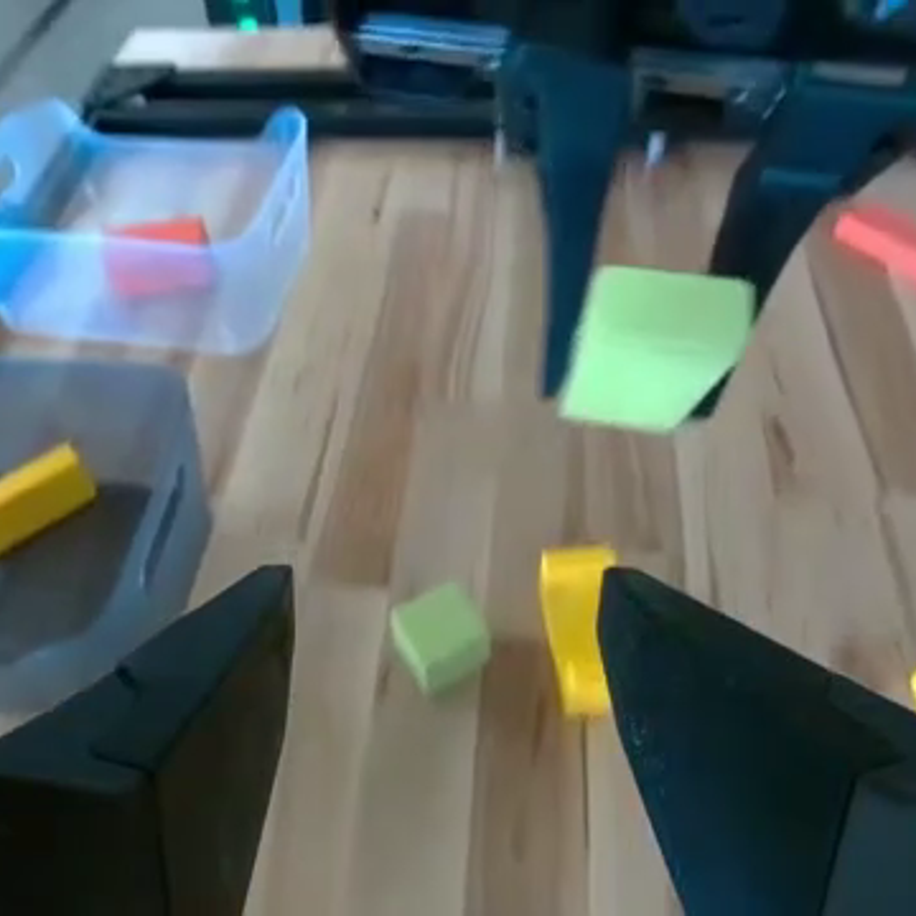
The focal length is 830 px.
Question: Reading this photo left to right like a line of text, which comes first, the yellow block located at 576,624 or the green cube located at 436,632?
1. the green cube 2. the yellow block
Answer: 1

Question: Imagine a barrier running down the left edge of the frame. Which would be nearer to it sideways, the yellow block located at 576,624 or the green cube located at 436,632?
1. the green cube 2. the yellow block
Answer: 1

